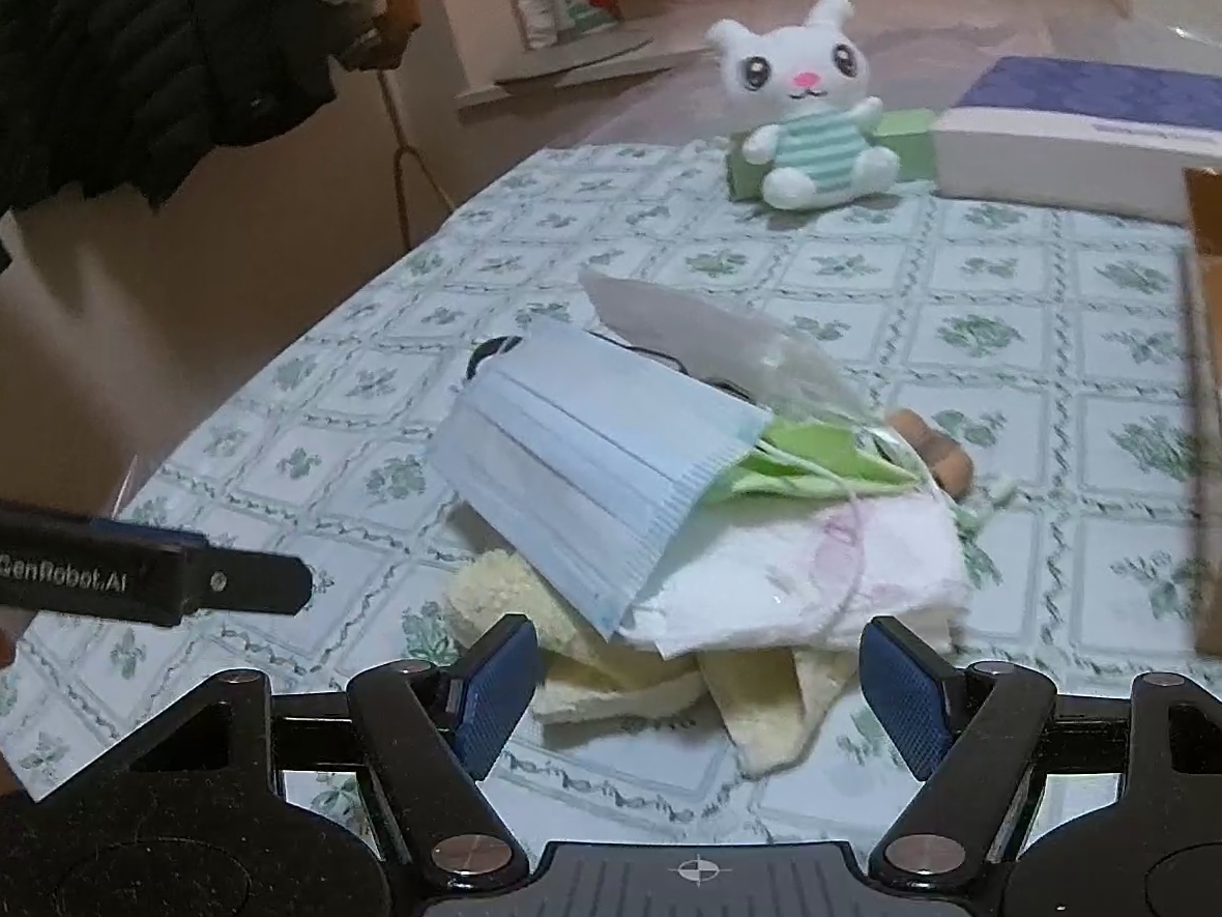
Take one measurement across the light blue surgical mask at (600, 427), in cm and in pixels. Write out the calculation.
Physical size ≈ 9.0 cm
Opposite edges: (513, 545), (651, 359)
Size in pixels = √((651 - 513)² + (545 - 359)²) = 232 px
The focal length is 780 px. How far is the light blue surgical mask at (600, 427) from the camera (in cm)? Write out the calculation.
Distance from the camera = focal length × physical size / size in pixels = 780 × 9.0 / 232 = 30.3 cm
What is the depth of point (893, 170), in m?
0.57
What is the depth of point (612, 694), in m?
0.27
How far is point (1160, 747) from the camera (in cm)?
6.7
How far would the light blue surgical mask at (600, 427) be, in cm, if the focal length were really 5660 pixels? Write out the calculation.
Distance from the camera = focal length × physical size / size in pixels = 5660 × 9.0 / 232 = 219.6 cm
